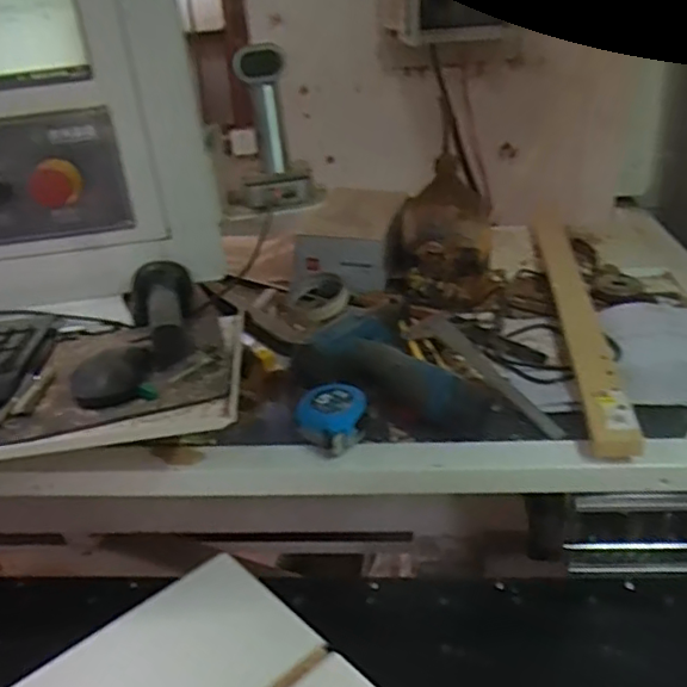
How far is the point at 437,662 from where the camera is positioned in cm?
62.1

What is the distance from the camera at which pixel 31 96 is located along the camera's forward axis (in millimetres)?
655

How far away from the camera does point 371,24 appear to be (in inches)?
87.79

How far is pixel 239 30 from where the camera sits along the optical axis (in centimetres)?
223.3

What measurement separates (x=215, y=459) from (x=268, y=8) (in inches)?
72.94

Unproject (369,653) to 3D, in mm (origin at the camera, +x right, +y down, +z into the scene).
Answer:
(23, 275, 622)

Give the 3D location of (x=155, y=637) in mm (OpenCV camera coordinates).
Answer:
(-178, 279, 662)

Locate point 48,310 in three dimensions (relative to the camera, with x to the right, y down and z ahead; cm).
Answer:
(-31.0, -3.4, 73.3)

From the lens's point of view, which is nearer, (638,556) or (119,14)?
(119,14)

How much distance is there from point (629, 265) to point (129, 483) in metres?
0.748

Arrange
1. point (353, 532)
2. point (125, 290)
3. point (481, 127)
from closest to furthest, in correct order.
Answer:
1. point (125, 290)
2. point (353, 532)
3. point (481, 127)

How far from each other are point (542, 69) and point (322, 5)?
76.3 centimetres

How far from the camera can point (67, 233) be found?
71.8 cm

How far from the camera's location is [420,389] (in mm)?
684

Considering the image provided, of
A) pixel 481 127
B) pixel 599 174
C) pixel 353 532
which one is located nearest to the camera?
pixel 353 532

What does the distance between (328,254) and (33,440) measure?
0.505 metres

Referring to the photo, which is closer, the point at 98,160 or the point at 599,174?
the point at 98,160

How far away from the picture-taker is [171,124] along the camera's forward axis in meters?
0.702

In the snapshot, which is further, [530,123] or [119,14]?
[530,123]

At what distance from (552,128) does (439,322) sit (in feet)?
6.281

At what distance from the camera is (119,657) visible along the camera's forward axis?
641mm

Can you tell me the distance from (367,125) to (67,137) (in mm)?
1825

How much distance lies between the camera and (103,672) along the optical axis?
0.628 metres
